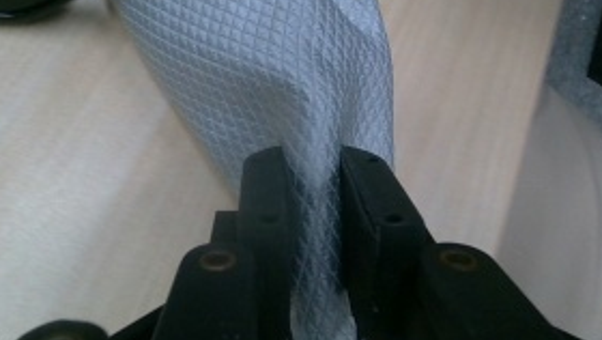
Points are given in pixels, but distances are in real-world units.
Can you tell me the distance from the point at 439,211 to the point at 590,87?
113.3 cm

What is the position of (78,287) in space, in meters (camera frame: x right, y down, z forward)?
(-0.055, 0.029, 0.113)

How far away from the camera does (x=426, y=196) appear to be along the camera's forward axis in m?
0.15

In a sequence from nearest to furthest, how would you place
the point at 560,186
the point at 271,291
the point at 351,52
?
the point at 271,291 → the point at 351,52 → the point at 560,186

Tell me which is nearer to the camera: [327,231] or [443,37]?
[327,231]

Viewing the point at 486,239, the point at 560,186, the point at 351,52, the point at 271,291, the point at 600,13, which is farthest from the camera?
the point at 600,13

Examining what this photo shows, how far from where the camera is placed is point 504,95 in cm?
16.6

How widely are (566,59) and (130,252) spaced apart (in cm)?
119.0

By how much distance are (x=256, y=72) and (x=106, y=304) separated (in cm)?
7.0

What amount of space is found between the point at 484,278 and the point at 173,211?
82 mm

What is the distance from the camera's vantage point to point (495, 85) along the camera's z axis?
0.17 metres

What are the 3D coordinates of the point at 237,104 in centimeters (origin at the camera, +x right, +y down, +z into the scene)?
(-1.3, -1.4, 9.5)

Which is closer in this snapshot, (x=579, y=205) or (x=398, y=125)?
(x=398, y=125)

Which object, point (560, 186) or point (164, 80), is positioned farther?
point (560, 186)

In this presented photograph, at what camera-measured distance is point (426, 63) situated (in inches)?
6.30

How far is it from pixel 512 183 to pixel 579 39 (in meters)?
1.15

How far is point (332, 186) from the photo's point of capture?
0.09 meters

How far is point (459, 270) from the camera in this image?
0.07 metres

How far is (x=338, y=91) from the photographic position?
0.10 meters

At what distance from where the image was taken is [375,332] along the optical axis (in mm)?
80

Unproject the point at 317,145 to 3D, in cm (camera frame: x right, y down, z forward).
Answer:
(0.3, -0.5, 9.1)

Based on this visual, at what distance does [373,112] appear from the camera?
4.16 inches
